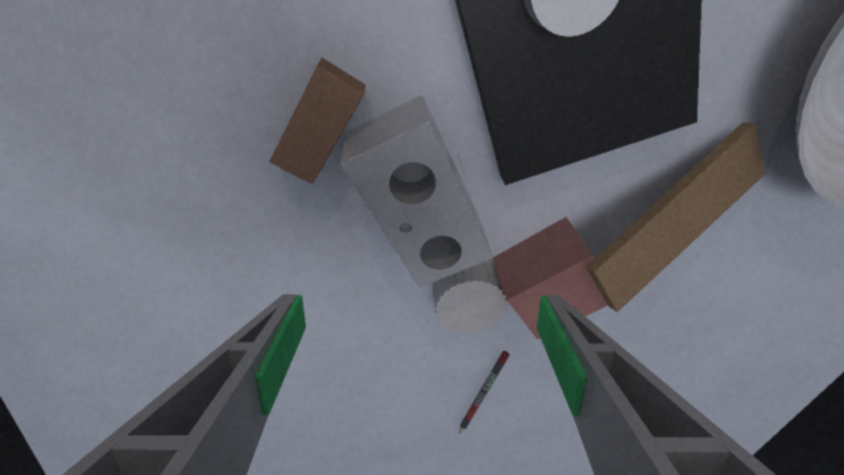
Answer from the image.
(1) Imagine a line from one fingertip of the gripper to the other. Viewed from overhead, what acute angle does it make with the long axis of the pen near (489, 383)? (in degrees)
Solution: 73 degrees
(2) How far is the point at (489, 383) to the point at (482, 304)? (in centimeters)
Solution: 12.5 centimeters
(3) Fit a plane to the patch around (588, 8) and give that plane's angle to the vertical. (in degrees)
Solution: 90 degrees
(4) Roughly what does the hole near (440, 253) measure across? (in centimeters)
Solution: 2.6 centimeters
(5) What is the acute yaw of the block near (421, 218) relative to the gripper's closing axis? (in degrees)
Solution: 65 degrees
